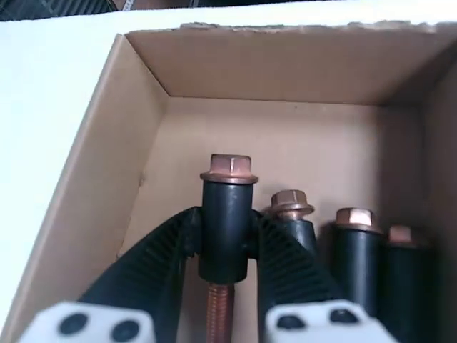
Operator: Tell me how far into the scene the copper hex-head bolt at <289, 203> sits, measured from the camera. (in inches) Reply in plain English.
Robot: The camera sees the copper hex-head bolt at <289, 203> at a depth of 5.6 in.
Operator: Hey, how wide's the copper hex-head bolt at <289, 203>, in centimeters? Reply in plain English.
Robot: The real-world width of the copper hex-head bolt at <289, 203> is close to 1.9 cm.
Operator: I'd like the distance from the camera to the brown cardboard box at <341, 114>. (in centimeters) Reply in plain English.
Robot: The estimated depth of the brown cardboard box at <341, 114> from the camera is 17.4 cm.
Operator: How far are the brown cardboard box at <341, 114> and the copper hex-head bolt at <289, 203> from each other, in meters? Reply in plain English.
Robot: The distance of the brown cardboard box at <341, 114> from the copper hex-head bolt at <289, 203> is about 0.064 m.
